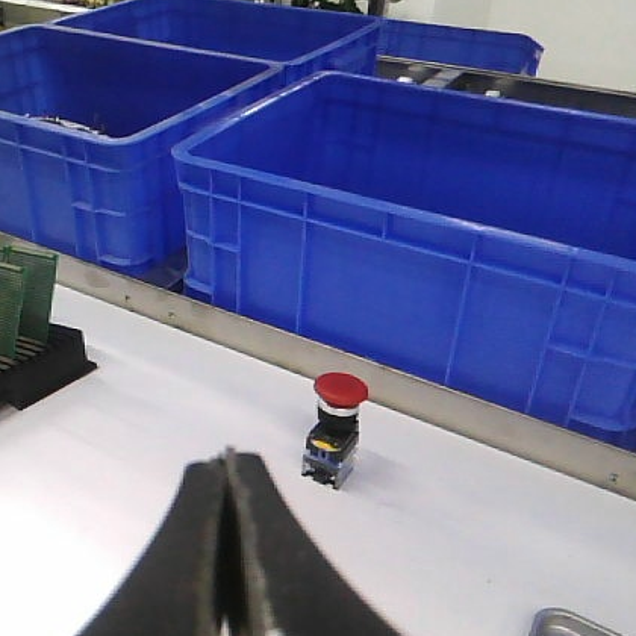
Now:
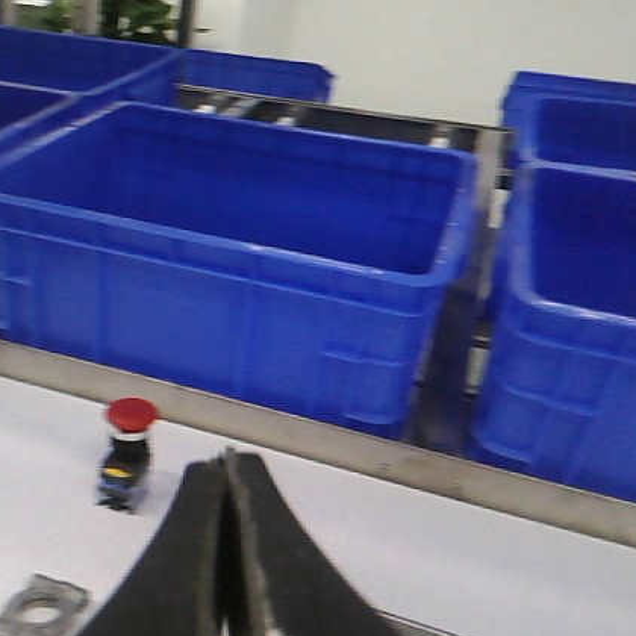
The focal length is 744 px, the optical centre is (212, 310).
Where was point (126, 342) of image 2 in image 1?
[329, 317]
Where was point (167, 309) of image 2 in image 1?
[377, 286]
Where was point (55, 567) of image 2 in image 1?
hidden
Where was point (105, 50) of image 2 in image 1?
[305, 20]
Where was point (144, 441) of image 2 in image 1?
[354, 417]
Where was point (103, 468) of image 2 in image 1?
[310, 440]
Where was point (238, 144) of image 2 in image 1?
[454, 117]
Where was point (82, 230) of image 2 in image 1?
[298, 201]
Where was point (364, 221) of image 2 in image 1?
[591, 205]
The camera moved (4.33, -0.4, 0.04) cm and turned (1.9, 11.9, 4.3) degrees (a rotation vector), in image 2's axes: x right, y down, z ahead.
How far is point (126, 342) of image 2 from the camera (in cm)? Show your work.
In image 1: (329, 317)
Lens distortion: small
Corrected for the turn = (329, 317) rotated by (-1.9, -11.9, -4.3) degrees = (175, 339)
Parallax in x = 175 − 126 = 49 px
Pixels from centre = 175 − 212 = -37 px
Depth = (focal length × move right − pixels from centre × move ahead) ÷ parallax = (744 × 4.33 − (-37) × 0.04) ÷ 49 = (3221.52 − (-1.48)) ÷ 49 = 3223 ÷ 49 = 65.8 cm
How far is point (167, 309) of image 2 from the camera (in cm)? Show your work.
In image 1: (377, 286)
Lens distortion: small
Corrected for the turn = (377, 286) rotated by (-1.9, -11.9, -4.3) degrees = (219, 305)
Parallax in x = 219 − 167 = 52 px
Pixels from centre = 219 − 212 = 7 px
Depth = (focal length × move right − pixels from centre × move ahead) ÷ parallax = (744 × 4.33 − 7 × 0.04) ÷ 52 = (3221.52 − 0.28) ÷ 52 = 3221.24 ÷ 52 = 61.9 cm
